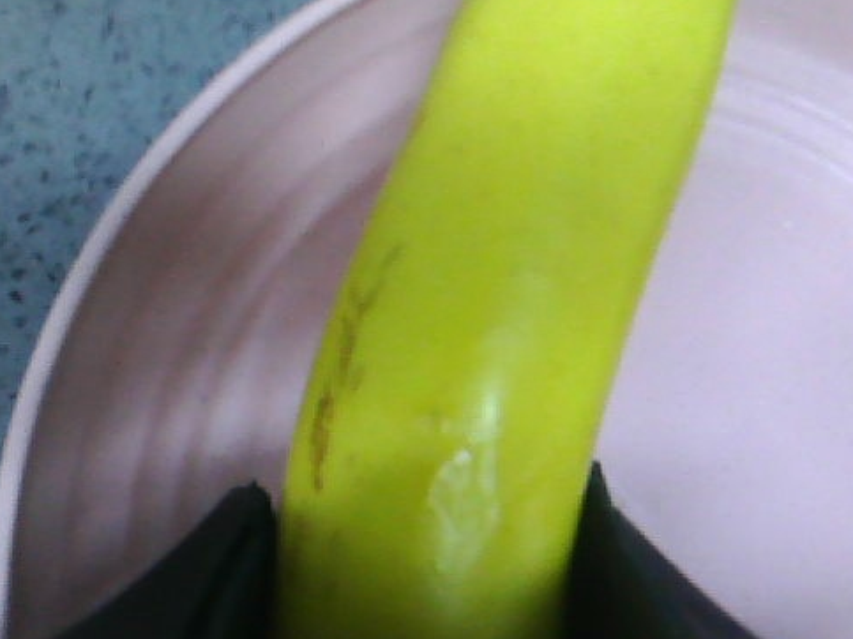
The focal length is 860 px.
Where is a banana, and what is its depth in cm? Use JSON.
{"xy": [460, 385], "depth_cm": 10.3}
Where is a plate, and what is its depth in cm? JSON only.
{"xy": [800, 438], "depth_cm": 15.5}
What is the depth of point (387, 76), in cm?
13.7
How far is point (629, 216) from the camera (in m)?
0.12
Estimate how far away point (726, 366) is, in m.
0.15
